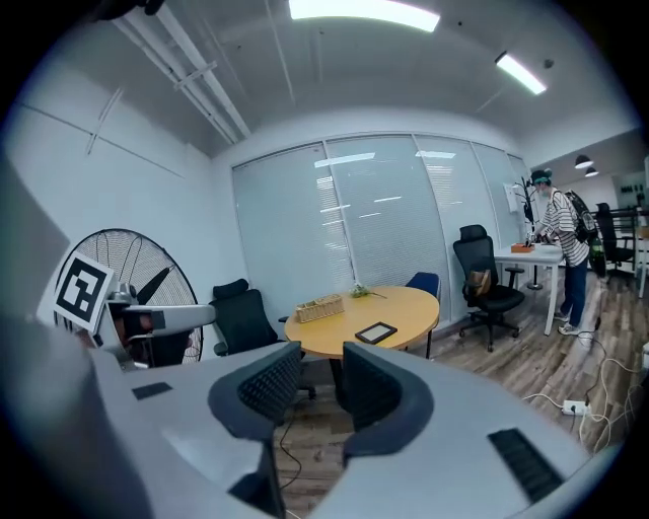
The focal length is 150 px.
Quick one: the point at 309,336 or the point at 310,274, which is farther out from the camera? point at 310,274
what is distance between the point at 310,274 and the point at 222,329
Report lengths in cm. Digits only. 91.2
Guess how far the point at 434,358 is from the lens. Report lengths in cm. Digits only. 107.8
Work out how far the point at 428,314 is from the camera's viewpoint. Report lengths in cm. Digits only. 63.7
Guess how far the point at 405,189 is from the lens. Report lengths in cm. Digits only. 141.6
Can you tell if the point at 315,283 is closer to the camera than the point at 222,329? No.
